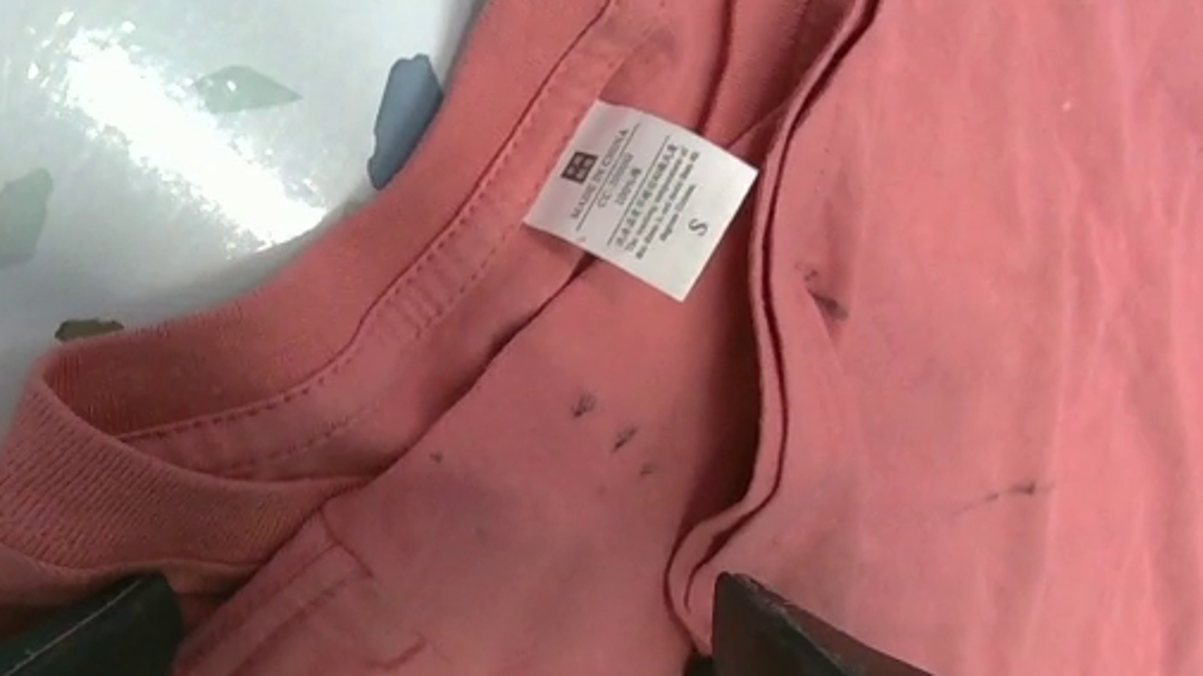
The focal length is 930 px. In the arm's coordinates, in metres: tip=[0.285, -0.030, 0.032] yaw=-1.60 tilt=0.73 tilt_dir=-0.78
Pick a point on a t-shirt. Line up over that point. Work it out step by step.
T-shirt: pixel (444, 479)
Where the gripper would land: (375, 538)
Error right in the image ≈ 0.015 m
Error up in the image ≈ 0.008 m
Image right, in the arm's axes = (cos(yaw), sin(yaw)) = (cos(-1.60), sin(-1.60)) = (-0.029, -1.000)
Image up, in the arm's axes = (-sin(yaw), cos(yaw)) = (1.000, -0.029)
Move = error right × image right + error up × image up = 0.015 × (-0.029, -1.000) + 0.008 × (1.000, -0.029) = (0.008, -0.015) m
New position = tip + move = (0.285, -0.030) + (0.008, -0.015) = (0.293, -0.045) m
Distance to move = √(0.008² + (-0.015)²) = 0.017 m
Already lined up (within 0.02 m)? 0.017 < 0.02, so yes
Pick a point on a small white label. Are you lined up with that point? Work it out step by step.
Small white label: pixel (641, 191)
Where the gripper would land: (375, 538)
Error right in the image ≈ 0.044 m
Error up in the image ≈ 0.060 m
Image right, in the arm's axes = (cos(yaw), sin(yaw)) = (cos(-1.60), sin(-1.60)) = (-0.029, -1.000)
Image up, in the arm's axes = (-sin(yaw), cos(yaw)) = (1.000, -0.029)
Move = error right × image right + error up × image up = 0.044 × (-0.029, -1.000) + 0.060 × (1.000, -0.029) = (0.059, -0.046) m
New position = tip + move = (0.285, -0.030) + (0.059, -0.046) = (0.344, -0.076) m
Distance to move = √(0.059² + (-0.046)²) = 0.075 m
Lined up (within 0.02 m)? 0.075 ≥ 0.02, so no
